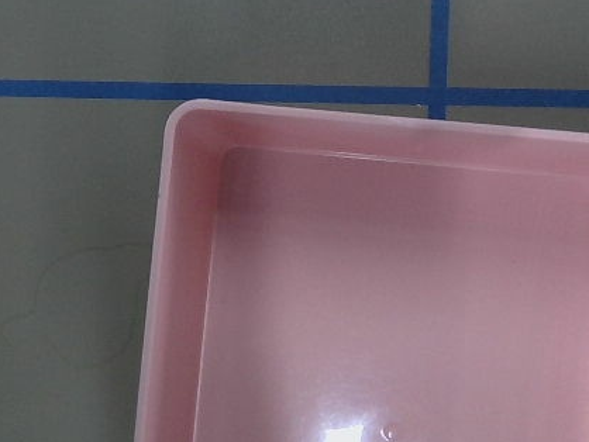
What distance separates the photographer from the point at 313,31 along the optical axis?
14.73 inches

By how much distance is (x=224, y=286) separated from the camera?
0.377 metres

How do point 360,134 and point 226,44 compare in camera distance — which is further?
point 226,44

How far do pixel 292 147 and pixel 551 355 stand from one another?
186 millimetres

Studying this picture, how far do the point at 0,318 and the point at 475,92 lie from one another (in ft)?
1.012

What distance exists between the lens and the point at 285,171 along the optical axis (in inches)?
14.70

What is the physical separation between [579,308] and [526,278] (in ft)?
0.111

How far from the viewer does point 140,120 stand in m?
0.378

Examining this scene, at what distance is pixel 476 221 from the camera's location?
373 mm

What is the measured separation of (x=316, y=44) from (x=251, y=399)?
20.8cm

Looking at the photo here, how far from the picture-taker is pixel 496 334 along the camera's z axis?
37.5 centimetres

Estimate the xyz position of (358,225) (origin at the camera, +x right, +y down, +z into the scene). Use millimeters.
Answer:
(36, 3, 374)

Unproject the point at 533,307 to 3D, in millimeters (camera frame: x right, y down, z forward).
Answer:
(133, 48, 374)

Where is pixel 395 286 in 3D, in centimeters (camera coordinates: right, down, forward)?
(5.7, 3.7, 37.5)

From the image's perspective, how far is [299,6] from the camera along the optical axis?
37.4 cm

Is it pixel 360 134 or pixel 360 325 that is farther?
pixel 360 325

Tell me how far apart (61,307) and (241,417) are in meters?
0.124

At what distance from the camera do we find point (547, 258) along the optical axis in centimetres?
37.3

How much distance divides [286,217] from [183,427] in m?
0.127

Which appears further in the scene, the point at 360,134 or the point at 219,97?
the point at 219,97

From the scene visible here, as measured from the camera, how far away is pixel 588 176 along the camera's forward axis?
1.193 ft
